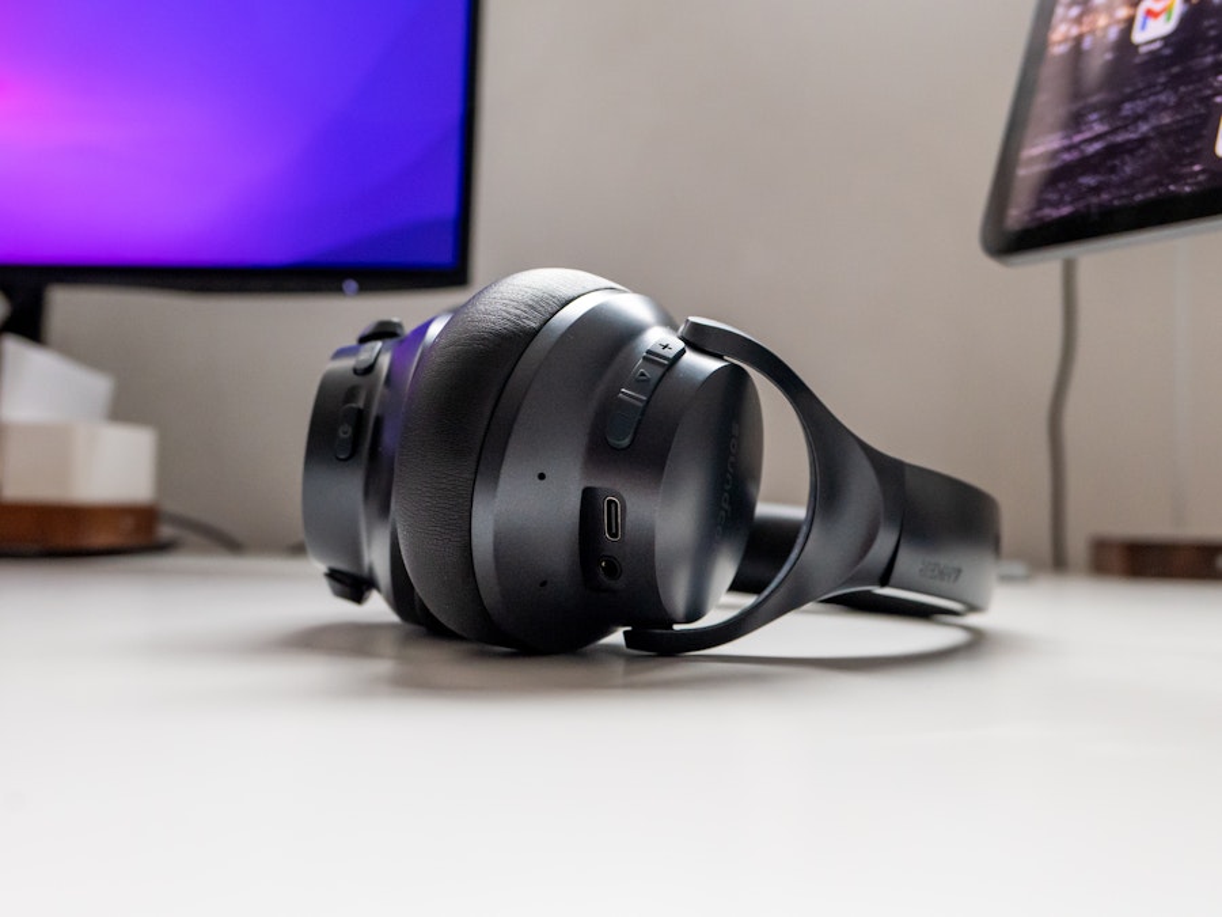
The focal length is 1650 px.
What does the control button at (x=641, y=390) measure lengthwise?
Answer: approx. 3.0cm
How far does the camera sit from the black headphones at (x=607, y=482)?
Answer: approx. 39.2cm
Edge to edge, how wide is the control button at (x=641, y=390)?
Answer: approx. 0.7cm
